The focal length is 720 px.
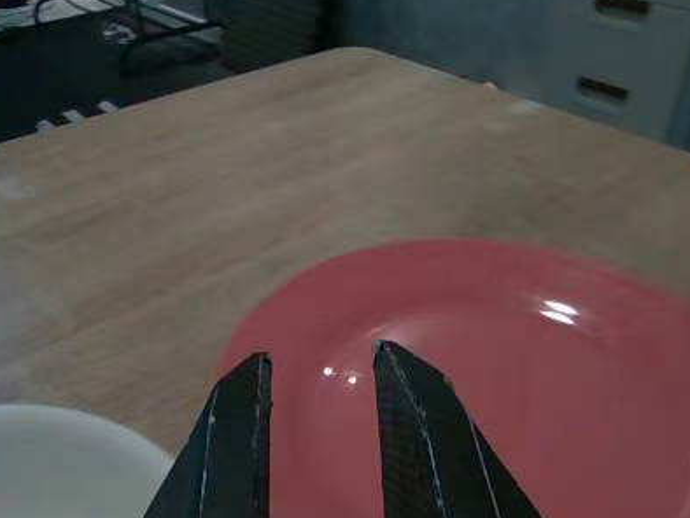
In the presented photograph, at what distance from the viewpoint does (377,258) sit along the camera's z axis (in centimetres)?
34.4

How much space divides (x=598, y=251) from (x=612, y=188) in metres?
0.08

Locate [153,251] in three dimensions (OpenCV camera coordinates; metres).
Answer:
(-0.101, -0.004, 0.372)

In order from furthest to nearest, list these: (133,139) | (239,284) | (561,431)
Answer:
(133,139), (239,284), (561,431)

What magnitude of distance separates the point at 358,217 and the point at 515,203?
9.0 centimetres

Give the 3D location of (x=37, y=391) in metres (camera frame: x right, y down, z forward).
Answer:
(-0.124, 0.053, 0.278)

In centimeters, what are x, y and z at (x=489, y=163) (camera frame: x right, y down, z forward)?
(8.9, -5.9, 46.5)

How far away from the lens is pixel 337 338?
300 mm

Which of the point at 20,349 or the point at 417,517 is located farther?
the point at 20,349

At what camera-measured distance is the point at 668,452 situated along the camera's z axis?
251 millimetres

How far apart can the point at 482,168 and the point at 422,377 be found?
0.38m

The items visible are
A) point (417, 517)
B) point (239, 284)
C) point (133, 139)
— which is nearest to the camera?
point (417, 517)

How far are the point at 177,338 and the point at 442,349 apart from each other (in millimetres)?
112

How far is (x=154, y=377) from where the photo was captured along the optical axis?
0.933 ft

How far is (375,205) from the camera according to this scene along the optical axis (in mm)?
418

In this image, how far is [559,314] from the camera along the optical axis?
1.044 feet

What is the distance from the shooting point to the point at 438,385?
9.2 centimetres

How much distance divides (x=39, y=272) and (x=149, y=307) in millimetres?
73

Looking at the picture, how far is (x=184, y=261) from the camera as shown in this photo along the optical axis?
0.36 m

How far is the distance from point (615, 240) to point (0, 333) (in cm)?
30.3

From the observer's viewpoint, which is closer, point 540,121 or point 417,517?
point 417,517

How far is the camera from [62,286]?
344mm
